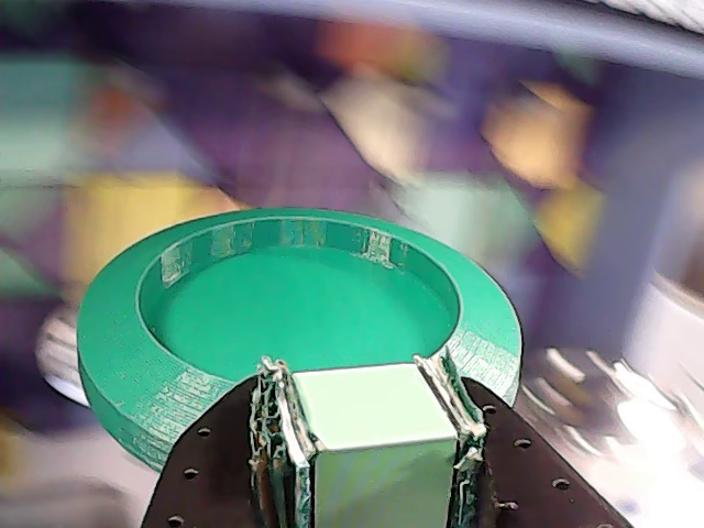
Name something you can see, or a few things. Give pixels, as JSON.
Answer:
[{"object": "lid", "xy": [298, 319]}]

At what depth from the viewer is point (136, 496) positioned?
0.343 m
